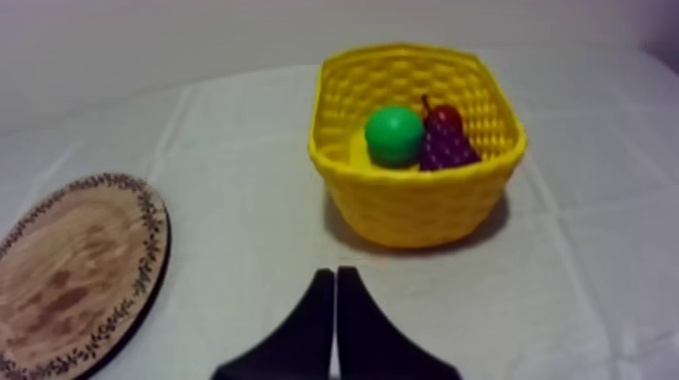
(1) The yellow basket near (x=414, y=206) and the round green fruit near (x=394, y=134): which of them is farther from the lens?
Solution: It's the round green fruit.
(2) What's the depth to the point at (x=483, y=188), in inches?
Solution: Close to 11.1in.
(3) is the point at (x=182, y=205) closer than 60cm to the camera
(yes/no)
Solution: Yes.
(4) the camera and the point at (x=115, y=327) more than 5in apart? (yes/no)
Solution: Yes.
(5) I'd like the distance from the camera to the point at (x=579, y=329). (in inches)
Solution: The camera is 10.5in from the point at (x=579, y=329).
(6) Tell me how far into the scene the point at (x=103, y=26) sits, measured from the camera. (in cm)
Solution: It's about 53.5cm away.
